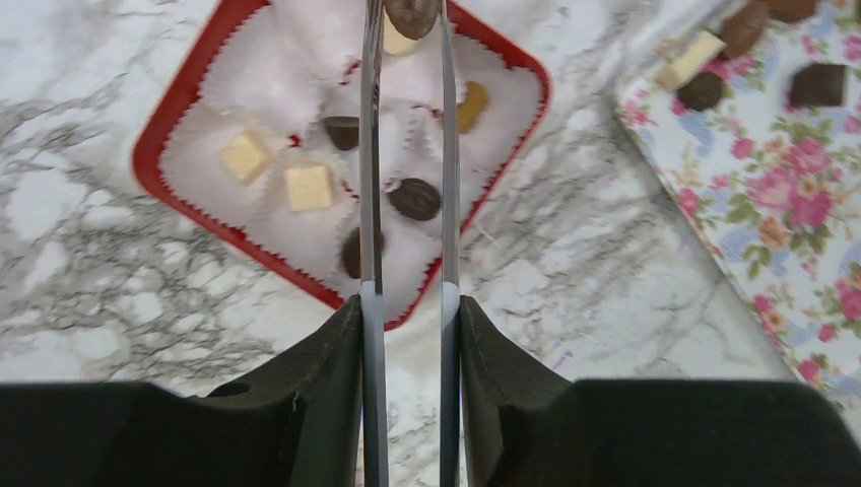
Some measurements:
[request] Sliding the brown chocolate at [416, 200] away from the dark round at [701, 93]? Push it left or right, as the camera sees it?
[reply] Left.
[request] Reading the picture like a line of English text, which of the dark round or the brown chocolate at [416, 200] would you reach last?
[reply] The dark round.
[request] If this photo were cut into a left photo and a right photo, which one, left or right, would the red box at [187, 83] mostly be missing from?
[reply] Right.
